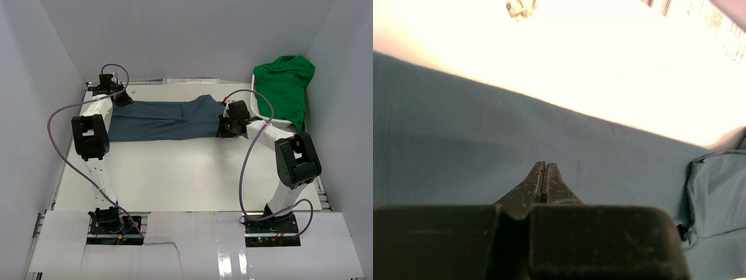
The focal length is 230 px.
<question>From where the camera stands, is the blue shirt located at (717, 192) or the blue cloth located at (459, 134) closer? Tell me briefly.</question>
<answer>Closer: the blue cloth</answer>
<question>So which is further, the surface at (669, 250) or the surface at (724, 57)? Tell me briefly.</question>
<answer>The surface at (724, 57), I'd say.</answer>
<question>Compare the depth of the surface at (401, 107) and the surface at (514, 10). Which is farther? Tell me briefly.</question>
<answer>The surface at (514, 10).</answer>
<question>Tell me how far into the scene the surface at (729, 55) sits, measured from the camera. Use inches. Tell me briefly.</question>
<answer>About 13.4 inches.</answer>
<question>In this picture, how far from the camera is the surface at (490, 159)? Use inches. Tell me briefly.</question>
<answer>Depth: 7.3 inches.</answer>
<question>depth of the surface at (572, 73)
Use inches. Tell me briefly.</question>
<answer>Looks like 8.2 inches.</answer>
